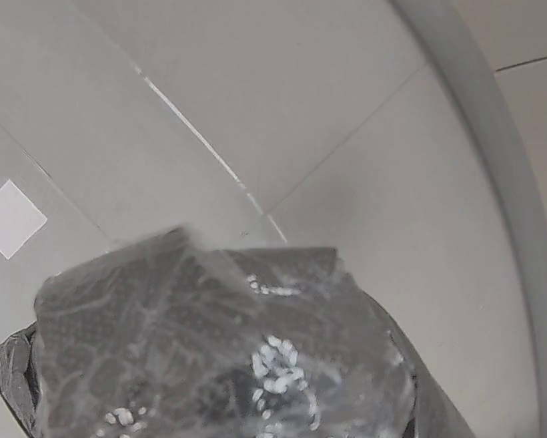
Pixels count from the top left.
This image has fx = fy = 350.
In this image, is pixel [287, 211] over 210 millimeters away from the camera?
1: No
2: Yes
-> 2
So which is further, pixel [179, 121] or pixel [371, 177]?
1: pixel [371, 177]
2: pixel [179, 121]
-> 1
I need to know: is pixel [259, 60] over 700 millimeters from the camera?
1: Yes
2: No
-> 2
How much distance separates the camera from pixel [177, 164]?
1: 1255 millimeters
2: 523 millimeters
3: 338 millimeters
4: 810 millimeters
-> 3
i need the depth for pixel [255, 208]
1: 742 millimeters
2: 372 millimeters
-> 2
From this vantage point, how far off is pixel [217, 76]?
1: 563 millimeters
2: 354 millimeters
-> 2
